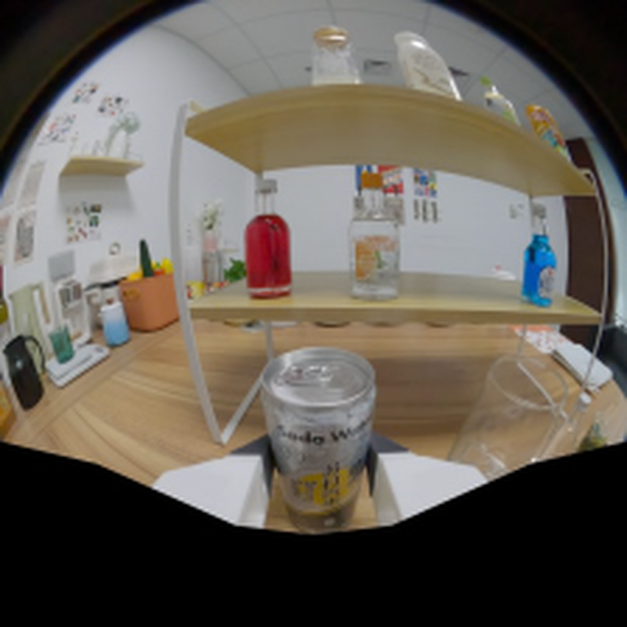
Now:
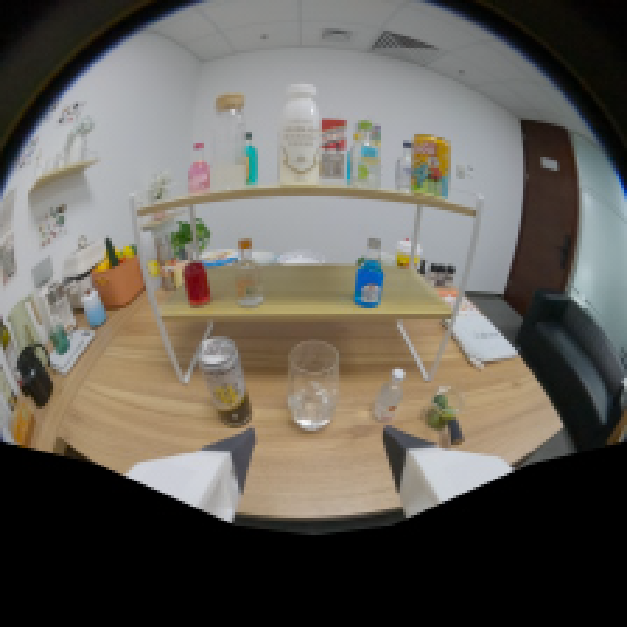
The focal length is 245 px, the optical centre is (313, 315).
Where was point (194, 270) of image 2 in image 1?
[269, 226]
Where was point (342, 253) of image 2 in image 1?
hidden
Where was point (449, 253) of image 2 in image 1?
hidden
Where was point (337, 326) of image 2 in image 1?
[451, 367]
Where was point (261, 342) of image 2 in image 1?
hidden
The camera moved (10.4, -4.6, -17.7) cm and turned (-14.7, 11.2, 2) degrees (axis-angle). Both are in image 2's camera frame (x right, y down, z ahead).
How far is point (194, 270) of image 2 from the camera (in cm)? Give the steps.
Match in image 1: (269, 226)
Lens distortion: too large to triangulate
Depth by eye: about 32.3 cm
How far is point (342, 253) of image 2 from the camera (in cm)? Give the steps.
Match in image 1: hidden, so can't triangulate
Depth by eye: about 216.6 cm
